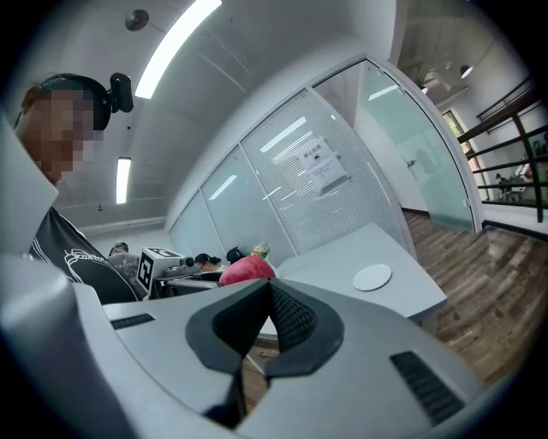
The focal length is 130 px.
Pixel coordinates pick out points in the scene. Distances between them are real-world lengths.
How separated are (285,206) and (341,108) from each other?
2054 millimetres

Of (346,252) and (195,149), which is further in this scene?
(195,149)

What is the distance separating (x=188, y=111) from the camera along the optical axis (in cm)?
179.4

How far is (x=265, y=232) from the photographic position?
1599 mm

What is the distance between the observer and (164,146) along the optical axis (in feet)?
6.901

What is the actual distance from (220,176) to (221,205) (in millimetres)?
448

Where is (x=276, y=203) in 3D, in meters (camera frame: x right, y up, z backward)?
(0.040, 0.142, -1.476)

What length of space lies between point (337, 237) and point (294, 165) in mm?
869

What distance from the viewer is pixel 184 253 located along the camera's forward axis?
2.791 meters

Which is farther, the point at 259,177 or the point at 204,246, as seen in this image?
the point at 204,246

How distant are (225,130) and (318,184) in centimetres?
165.1

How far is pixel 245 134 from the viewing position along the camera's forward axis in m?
1.529

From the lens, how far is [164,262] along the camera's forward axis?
172 millimetres

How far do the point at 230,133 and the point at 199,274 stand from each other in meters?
2.069

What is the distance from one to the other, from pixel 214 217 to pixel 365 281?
6.911ft

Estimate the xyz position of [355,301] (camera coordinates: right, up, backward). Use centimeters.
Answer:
(5.3, -5.5, -6.6)

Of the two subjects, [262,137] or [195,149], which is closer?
[262,137]

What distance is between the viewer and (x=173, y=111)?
5.214 feet

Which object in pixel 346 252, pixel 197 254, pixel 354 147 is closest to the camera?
pixel 346 252

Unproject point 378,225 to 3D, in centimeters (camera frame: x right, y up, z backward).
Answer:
(98.5, -8.5, -101.6)

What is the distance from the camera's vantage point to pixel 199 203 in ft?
7.171

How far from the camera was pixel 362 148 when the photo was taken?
984 millimetres

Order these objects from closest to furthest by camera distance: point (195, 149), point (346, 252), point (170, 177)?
point (346, 252) → point (195, 149) → point (170, 177)
